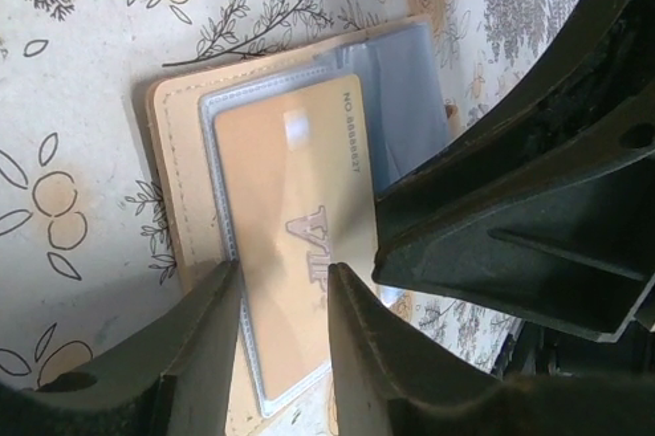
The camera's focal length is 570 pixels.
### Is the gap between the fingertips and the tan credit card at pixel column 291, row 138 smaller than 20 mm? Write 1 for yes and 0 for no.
0

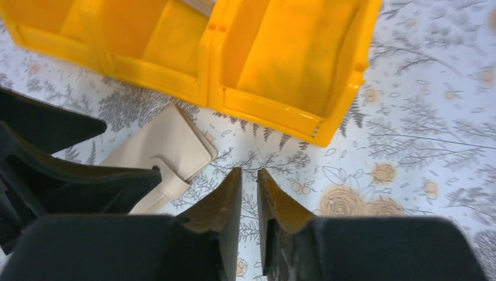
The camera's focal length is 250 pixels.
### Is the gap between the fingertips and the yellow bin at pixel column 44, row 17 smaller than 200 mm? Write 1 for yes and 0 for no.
0

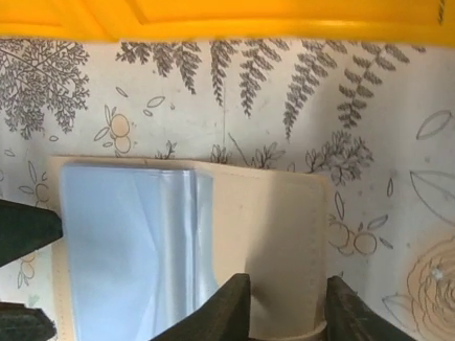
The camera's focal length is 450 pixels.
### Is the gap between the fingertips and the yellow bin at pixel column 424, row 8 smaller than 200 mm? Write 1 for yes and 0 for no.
1

